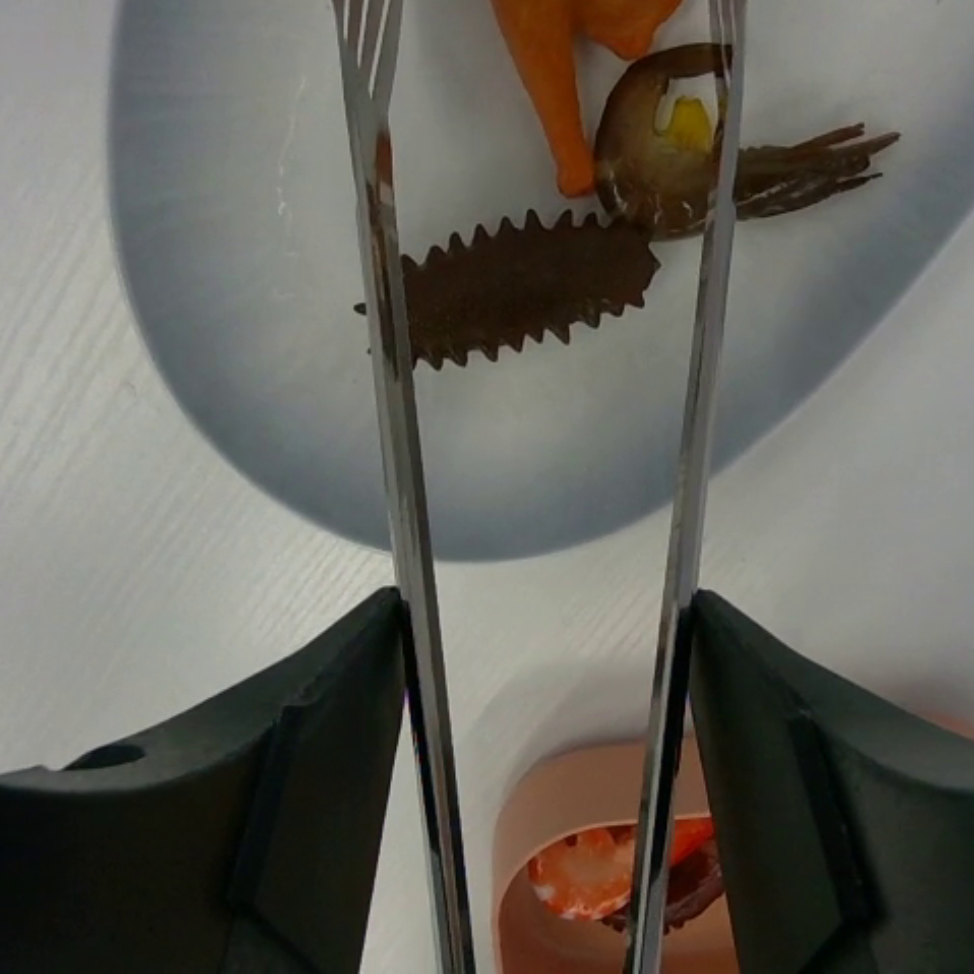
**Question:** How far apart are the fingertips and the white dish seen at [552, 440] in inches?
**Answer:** ~3.3 inches

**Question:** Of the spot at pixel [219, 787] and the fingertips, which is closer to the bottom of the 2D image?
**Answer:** the spot at pixel [219, 787]

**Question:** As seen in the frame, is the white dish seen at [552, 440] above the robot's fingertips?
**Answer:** yes

